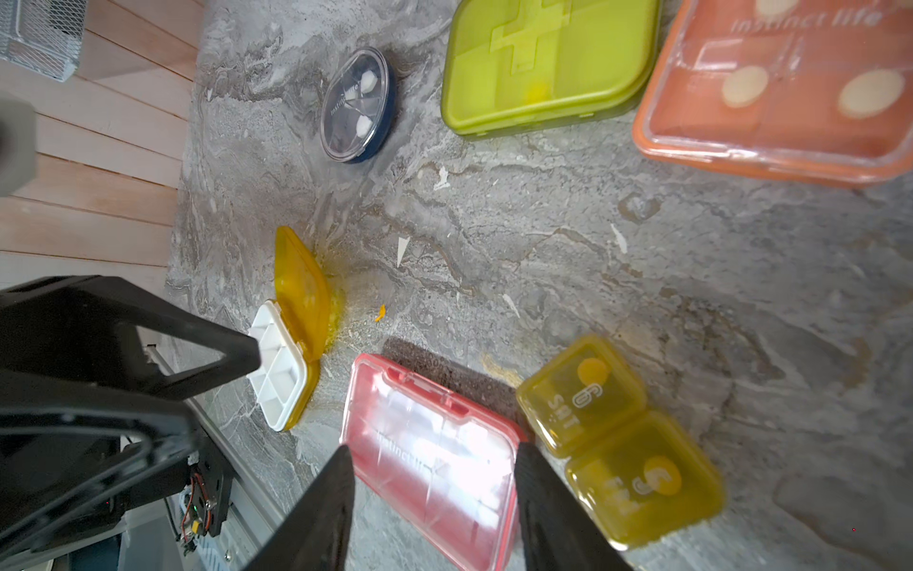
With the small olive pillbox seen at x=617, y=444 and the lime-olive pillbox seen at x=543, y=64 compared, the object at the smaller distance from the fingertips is the small olive pillbox.
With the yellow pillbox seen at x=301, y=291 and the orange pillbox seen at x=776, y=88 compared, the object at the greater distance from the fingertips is the yellow pillbox.
